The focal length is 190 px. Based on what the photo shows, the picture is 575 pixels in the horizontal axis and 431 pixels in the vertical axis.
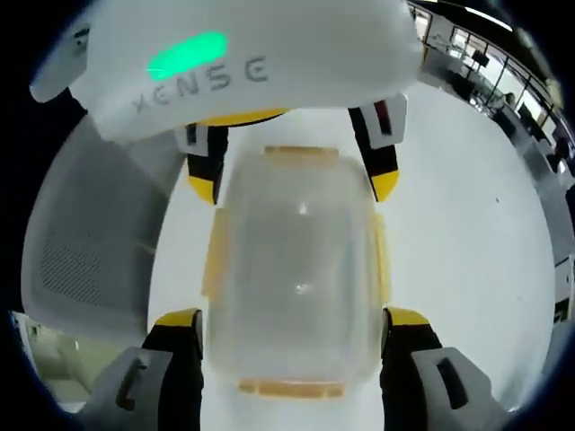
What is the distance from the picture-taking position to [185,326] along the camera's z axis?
0.241 ft

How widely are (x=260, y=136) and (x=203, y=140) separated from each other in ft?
0.602

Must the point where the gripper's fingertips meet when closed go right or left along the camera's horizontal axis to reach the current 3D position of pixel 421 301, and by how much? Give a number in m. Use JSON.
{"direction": "right", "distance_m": 0.134}

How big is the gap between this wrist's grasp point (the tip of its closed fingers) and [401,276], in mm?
118

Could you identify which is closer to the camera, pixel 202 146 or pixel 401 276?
pixel 202 146

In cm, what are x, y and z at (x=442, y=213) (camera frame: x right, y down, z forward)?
(21.2, -1.1, 20.4)

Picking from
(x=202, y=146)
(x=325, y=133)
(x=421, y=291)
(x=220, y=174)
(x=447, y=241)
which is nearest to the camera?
(x=202, y=146)

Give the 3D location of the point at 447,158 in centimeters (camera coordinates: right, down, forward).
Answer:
(29.3, -11.8, 25.0)

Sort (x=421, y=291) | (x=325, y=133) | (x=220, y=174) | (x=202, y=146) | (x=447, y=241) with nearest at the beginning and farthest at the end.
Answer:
(x=202, y=146), (x=220, y=174), (x=421, y=291), (x=447, y=241), (x=325, y=133)

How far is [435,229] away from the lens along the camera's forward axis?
195mm

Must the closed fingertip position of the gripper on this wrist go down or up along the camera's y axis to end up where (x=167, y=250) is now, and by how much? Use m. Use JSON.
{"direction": "up", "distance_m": 0.020}

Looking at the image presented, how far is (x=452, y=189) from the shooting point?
0.221 m

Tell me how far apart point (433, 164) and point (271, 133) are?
0.887 feet

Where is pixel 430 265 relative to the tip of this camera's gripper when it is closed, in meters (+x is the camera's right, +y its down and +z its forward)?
(0.155, -0.003, 0.049)

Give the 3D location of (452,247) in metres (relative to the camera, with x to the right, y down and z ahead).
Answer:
(0.215, 0.035, 0.184)

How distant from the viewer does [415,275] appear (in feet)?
0.571

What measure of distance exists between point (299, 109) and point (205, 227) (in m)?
0.249

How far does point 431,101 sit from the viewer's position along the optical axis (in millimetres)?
350

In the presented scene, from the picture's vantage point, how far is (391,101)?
0.067 meters

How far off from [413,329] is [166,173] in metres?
0.343

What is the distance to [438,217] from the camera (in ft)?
0.662

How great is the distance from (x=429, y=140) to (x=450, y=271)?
0.808ft

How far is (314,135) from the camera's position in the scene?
0.263 metres

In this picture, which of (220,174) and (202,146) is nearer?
(202,146)

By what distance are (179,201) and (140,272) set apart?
11.0cm

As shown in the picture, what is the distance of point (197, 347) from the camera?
6.7 cm

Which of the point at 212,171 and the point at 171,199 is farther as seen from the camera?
the point at 171,199
